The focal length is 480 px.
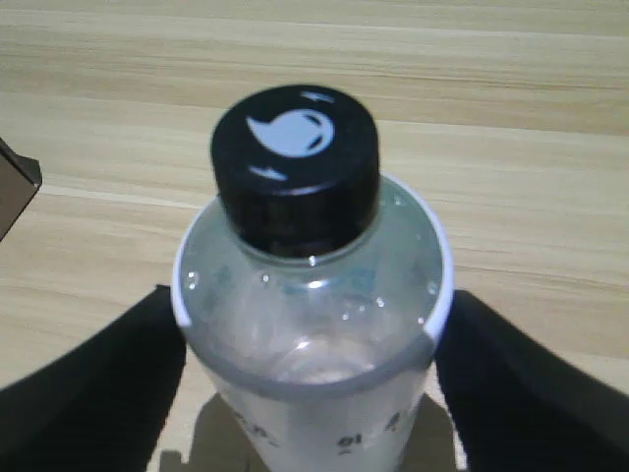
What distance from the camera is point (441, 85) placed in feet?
1.079

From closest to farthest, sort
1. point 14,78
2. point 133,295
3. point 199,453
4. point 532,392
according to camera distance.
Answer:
point 532,392, point 199,453, point 133,295, point 14,78

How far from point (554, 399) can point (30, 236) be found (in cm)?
30.3

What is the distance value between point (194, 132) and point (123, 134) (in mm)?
49

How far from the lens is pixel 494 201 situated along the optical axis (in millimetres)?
282

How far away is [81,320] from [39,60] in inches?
8.72

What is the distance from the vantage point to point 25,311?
0.272 metres

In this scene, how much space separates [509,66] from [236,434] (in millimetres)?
286

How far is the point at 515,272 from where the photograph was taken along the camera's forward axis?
0.853 ft

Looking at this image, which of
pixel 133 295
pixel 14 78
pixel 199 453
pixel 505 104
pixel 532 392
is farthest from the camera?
pixel 14 78

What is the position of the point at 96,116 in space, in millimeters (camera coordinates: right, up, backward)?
(-150, 71, -340)

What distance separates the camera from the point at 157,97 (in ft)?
1.129

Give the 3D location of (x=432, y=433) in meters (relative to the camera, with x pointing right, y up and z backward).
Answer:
(0.056, -0.100, -0.226)

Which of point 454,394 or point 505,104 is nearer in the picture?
point 454,394

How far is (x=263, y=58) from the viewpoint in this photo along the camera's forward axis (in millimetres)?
356

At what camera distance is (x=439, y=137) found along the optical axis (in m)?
0.308

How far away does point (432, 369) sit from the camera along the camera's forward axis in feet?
0.781

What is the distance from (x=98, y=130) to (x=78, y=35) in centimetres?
10.4

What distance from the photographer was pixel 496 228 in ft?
0.898

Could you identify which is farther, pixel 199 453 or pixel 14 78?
pixel 14 78

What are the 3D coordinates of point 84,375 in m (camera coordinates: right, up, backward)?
(-0.037, -0.025, -0.079)

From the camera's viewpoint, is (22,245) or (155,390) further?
(22,245)

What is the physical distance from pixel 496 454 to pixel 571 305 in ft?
0.611
